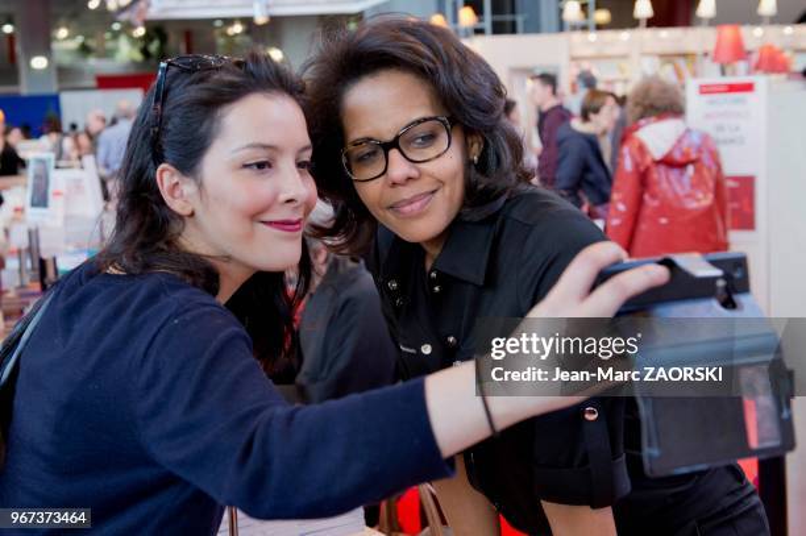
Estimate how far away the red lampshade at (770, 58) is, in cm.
846.9
